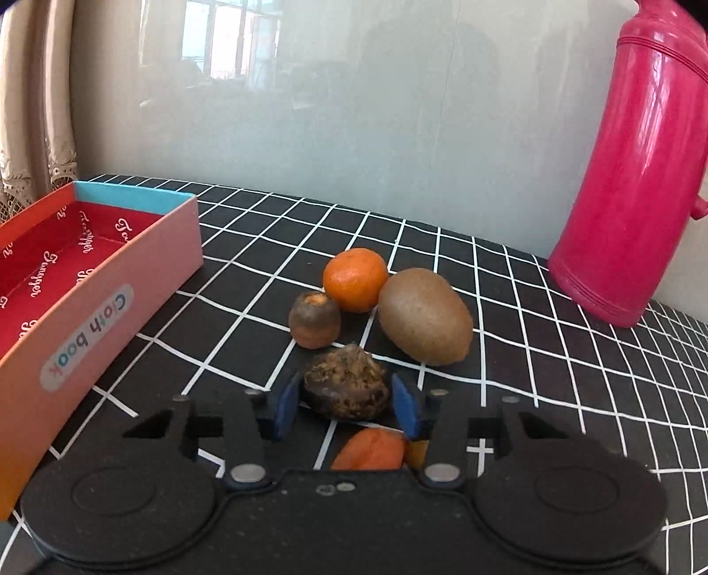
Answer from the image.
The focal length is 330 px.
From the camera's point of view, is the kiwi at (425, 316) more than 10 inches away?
No
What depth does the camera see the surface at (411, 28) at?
Roughly 10.1 inches
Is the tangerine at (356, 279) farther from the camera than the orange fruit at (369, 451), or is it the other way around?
The tangerine
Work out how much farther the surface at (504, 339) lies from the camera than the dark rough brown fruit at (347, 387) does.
Roughly 3.5 inches
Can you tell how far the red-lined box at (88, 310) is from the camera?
Roughly 5.1 inches
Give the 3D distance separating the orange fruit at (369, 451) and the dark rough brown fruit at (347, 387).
Roughly 1.1 inches
